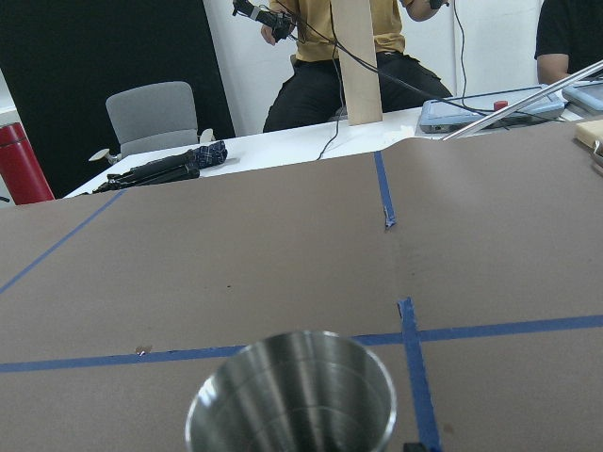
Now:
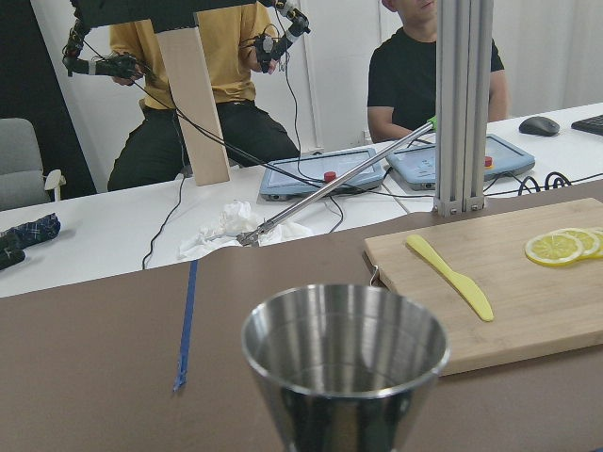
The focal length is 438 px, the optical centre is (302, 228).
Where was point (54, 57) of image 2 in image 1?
[211, 26]
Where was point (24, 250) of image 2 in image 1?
[199, 170]
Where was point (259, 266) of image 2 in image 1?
[450, 152]
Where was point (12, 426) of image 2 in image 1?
[234, 248]
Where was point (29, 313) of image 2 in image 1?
[228, 185]
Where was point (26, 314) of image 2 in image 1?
[225, 186]
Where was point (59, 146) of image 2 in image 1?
[211, 109]
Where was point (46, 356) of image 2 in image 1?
[251, 209]
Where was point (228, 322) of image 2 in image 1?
[428, 187]
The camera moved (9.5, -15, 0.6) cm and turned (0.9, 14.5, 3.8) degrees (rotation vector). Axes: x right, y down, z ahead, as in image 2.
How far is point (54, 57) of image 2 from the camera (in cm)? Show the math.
In image 1: (211, 26)
Lens distortion: small
Corrected for the turn = (211, 26) rotated by (-0.9, -14.5, -3.8) degrees = (73, 26)
Disparity in y = 26 − 57 = -31 px
Pixels from centre = 26 − 228 = -202 px
Depth = (focal length × move down − pixels from centre × move ahead) / disparity = (438 × (-15) − (-202) × 0.6) / (-31) = (-6570 − (-121.2)) / (-31) = -6448.8 / (-31) = 208.0 cm
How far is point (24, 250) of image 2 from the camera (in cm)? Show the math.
In image 1: (199, 170)
Lens distortion: small
Corrected for the turn = (199, 170) rotated by (-0.9, -14.5, -3.8) degrees = (68, 183)
Disparity in y = 183 − 250 = -67 px
Pixels from centre = 183 − 228 = -45 px
Depth = (focal length × move down − pixels from centre × move ahead) / disparity = (438 × (-15) − (-45) × 0.6) / (-67) = (-6570 − (-27)) / (-67) = -6543 / (-67) = 97.7 cm
